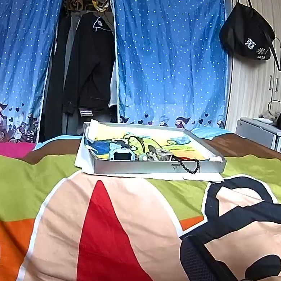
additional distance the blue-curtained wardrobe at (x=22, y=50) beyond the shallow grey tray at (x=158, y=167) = 54 cm
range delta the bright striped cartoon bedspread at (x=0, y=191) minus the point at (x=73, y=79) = -75 cm
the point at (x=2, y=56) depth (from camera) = 101 cm
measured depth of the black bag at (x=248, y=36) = 105 cm
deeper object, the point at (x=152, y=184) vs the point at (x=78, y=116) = The point at (x=78, y=116)
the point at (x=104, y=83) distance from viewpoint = 124 cm
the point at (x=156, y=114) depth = 125 cm
